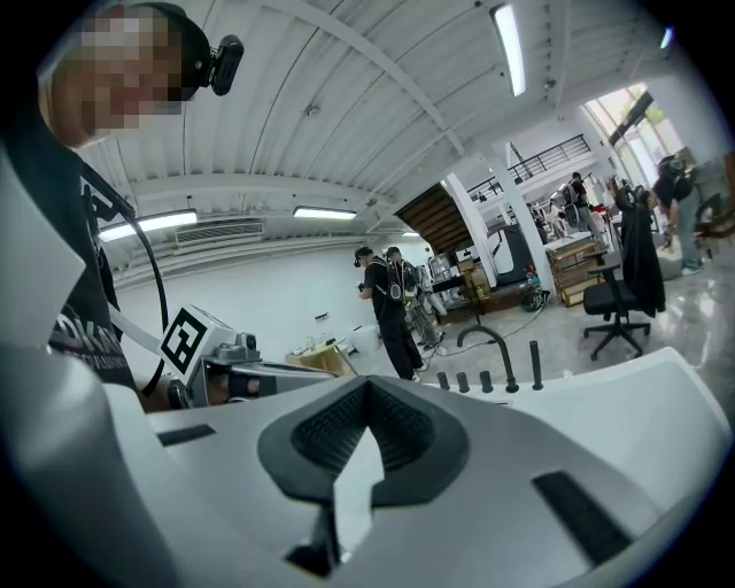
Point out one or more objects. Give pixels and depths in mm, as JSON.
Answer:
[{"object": "faucet", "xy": [507, 364], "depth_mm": 474}]

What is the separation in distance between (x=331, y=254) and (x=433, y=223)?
2494mm

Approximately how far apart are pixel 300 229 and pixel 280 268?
2.628 feet

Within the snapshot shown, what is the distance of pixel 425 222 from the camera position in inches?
150.97

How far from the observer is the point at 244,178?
1.350 metres

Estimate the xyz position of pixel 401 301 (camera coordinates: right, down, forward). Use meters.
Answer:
(0.324, 0.112, 1.655)

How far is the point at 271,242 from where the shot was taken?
2.534 metres

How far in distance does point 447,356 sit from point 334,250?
10.037 feet

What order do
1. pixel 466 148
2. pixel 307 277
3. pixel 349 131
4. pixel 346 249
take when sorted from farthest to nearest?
pixel 346 249 > pixel 307 277 > pixel 466 148 > pixel 349 131

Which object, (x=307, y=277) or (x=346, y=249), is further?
(x=346, y=249)

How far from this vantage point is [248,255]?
2541 mm

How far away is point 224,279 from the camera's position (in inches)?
90.42

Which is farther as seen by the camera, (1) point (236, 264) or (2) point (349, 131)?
(1) point (236, 264)

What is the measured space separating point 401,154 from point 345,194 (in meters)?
0.976

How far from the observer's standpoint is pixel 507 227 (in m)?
2.307

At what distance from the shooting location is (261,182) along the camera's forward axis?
1482 mm

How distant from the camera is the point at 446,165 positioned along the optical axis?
2.285 metres

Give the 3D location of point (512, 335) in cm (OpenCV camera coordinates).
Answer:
(161.9, 51.5, 157.3)
